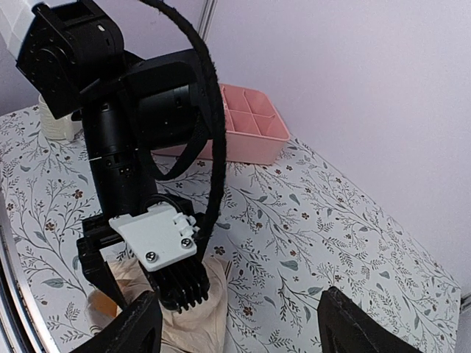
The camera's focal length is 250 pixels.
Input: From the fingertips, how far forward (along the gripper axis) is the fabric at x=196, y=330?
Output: around 0.089 metres
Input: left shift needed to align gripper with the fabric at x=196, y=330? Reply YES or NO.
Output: YES
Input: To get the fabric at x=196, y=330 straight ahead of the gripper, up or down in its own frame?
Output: down
